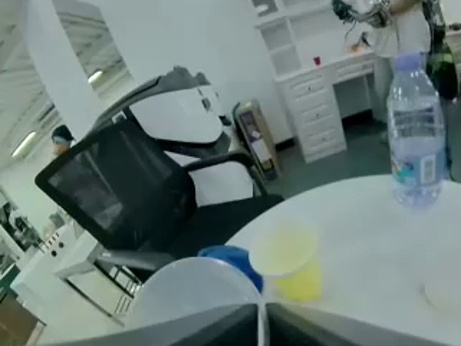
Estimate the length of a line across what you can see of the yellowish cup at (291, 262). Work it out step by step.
Real span ≈ 6.7 cm
Opposite edges: (250, 262), (318, 262)
Span in pixels = 318 - 250 = 68 px
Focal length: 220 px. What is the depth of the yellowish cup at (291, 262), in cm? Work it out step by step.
Distance from the camera = focal length · real span / span in pixels = 220 · 6.7 / 68 = 21.7 cm
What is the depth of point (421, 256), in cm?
21.2
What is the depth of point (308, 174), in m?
1.75
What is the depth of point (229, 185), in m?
1.12
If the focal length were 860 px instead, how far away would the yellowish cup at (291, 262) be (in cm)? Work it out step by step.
Distance from the camera = focal length · real span / span in pixels = 860 · 6.7 / 68 = 84.7 cm
